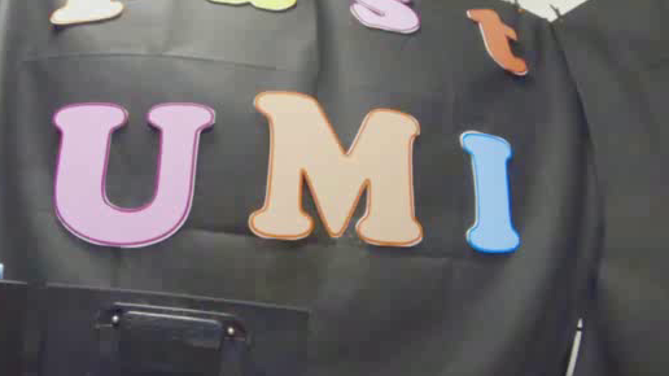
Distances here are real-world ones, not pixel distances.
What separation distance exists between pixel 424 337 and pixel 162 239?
53.1cm

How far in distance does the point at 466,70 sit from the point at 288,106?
49.2cm

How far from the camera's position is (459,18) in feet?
3.404

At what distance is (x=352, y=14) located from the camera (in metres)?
0.929

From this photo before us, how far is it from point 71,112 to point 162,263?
0.382m

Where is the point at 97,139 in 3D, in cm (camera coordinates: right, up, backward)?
(-41.9, 11.4, -68.2)

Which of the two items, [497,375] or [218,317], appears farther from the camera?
[497,375]

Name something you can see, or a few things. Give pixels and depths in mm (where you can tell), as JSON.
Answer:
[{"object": "lid", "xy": [170, 370], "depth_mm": 449}, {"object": "black cloth wall", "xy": [608, 331]}]

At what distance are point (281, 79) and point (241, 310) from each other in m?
0.518

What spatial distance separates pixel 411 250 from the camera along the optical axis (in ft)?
2.596

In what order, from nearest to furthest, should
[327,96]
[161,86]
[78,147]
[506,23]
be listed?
1. [78,147]
2. [161,86]
3. [327,96]
4. [506,23]

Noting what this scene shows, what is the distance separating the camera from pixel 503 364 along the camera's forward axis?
0.796 meters

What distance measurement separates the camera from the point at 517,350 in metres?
0.815

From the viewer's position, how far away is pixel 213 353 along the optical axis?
467 mm

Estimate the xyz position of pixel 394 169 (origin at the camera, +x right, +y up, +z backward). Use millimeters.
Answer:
(118, 43, -814)

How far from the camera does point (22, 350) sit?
1.329 feet

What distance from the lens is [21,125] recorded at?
66.9 centimetres

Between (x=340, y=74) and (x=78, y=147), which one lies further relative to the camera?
(x=340, y=74)
